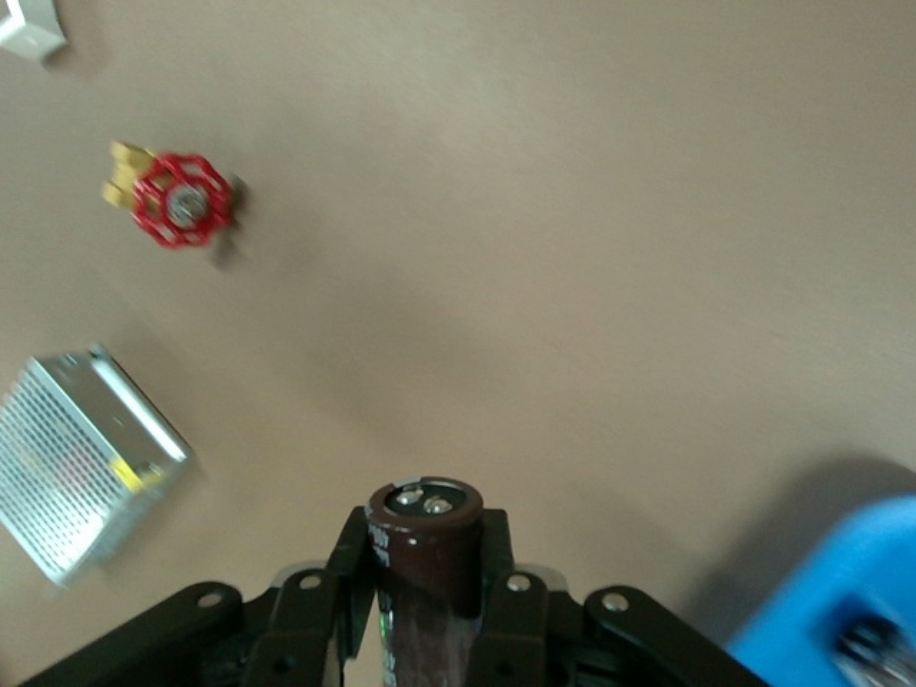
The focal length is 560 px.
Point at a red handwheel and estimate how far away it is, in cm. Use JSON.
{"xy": [182, 201], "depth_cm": 28.5}
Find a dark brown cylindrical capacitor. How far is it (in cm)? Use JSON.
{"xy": [424, 518], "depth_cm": 13.6}
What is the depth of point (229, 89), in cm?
30.6
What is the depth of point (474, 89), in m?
0.270
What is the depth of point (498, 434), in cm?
29.1
